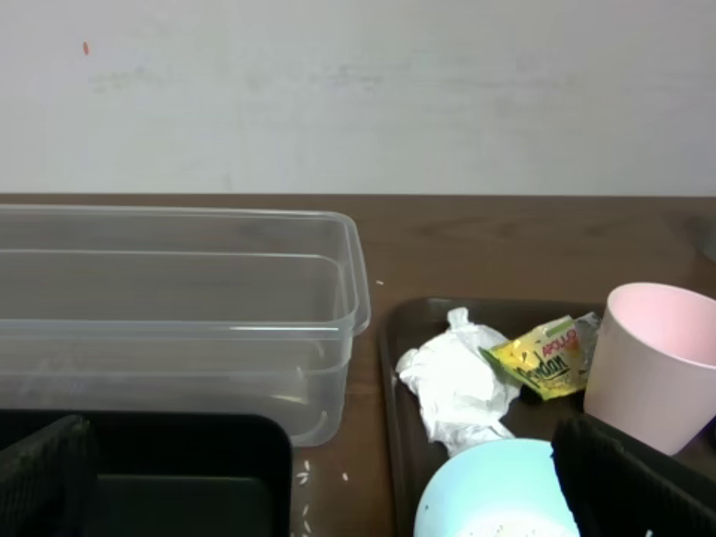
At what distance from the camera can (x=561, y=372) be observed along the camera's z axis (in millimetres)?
345

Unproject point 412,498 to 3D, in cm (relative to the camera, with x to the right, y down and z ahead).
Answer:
(2.9, 12.4, 26.1)

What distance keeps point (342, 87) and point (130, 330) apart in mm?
412

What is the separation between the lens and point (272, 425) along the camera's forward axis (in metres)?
0.241

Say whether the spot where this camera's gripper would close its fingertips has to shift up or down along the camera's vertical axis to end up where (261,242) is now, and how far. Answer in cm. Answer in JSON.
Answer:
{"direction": "up", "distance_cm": 5.2}

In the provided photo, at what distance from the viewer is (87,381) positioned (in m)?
0.243

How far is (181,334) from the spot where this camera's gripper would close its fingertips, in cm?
15.5

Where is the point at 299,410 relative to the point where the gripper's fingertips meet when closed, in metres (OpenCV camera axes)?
(-0.026, 0.045, 0.173)

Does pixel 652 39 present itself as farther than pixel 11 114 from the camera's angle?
Yes

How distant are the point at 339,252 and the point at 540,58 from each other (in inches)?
15.50

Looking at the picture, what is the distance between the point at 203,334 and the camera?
0.230 meters

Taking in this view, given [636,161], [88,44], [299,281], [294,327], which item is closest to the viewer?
[294,327]

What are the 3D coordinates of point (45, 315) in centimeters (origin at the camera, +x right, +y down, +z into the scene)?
(-24.4, 3.7, 36.1)

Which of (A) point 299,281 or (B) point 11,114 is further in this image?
(B) point 11,114

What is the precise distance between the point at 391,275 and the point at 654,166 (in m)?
0.428

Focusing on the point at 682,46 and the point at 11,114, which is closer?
the point at 11,114

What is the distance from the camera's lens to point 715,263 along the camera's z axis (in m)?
0.526

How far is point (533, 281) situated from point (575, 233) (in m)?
0.136

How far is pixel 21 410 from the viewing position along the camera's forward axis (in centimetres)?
23.1

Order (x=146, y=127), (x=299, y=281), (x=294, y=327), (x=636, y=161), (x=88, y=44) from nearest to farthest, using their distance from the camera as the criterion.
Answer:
(x=294, y=327) < (x=299, y=281) < (x=88, y=44) < (x=146, y=127) < (x=636, y=161)

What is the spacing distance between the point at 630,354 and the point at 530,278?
0.697ft

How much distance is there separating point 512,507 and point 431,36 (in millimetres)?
476

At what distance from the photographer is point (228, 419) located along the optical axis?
0.791 feet

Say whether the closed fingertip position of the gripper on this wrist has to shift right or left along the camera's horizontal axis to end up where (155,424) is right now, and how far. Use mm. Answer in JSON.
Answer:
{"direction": "left", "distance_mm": 96}

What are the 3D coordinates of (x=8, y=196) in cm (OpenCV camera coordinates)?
(-42.0, -8.7, 55.2)

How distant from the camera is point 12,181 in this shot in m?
0.555

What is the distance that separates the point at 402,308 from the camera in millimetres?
414
